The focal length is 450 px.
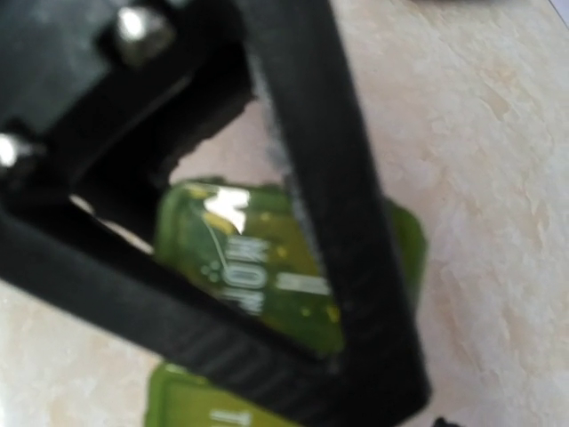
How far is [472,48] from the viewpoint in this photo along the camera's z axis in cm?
40.9

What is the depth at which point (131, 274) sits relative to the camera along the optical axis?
0.177 feet

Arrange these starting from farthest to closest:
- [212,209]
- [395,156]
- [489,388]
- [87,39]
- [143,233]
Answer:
[395,156] > [489,388] > [143,233] > [212,209] > [87,39]

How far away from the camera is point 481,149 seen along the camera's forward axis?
356 mm

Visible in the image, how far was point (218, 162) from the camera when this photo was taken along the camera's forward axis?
0.30m

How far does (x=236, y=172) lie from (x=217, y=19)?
249 millimetres

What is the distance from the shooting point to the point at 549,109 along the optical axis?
0.40 meters

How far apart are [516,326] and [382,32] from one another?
271mm

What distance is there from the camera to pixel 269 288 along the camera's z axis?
66 millimetres

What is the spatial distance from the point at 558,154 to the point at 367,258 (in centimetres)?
41.3

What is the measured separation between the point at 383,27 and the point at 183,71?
1.249ft

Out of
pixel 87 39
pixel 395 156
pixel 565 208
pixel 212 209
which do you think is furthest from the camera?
pixel 565 208

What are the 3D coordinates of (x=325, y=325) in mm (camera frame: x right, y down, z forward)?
(7, 17, 66)

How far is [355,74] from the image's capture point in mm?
357

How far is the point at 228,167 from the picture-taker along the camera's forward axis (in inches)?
11.72

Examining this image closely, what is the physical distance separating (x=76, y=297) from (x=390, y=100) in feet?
1.11

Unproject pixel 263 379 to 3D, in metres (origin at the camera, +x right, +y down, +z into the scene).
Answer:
(-0.002, 0.022, 0.058)

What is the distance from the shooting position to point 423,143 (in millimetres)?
344

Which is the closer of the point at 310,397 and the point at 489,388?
the point at 310,397

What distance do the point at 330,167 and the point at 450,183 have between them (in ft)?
1.01

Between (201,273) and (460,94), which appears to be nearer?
(201,273)

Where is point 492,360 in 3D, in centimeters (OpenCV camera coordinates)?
(14.4, 10.0, 28.4)

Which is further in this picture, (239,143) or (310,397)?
(239,143)
